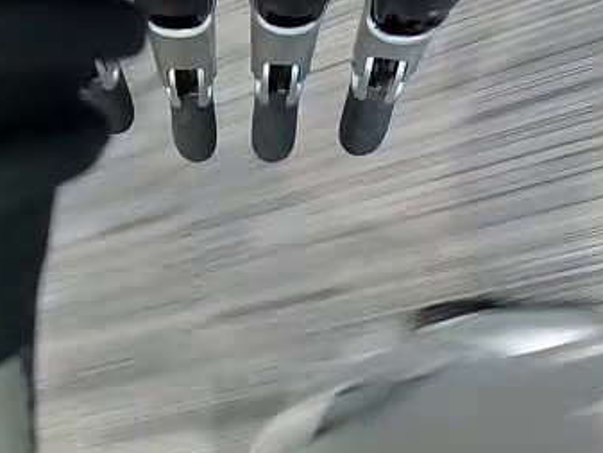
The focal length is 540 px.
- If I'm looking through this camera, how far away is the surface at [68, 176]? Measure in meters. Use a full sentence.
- In camera coordinates, the surface at [68, 176] has a depth of 0.060 m.
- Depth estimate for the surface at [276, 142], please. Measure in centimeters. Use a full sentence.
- The surface at [276, 142] sits 19.2 cm from the camera.
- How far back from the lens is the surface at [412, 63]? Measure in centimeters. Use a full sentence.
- In this image, the depth of the surface at [412, 63] is roughly 15.7 cm.
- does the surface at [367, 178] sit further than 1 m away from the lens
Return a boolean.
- False
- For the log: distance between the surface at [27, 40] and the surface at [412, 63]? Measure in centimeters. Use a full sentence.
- The distance of the surface at [27, 40] from the surface at [412, 63] is about 12.6 cm.
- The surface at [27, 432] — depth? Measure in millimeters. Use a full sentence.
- The surface at [27, 432] has a depth from the camera of 72 mm.
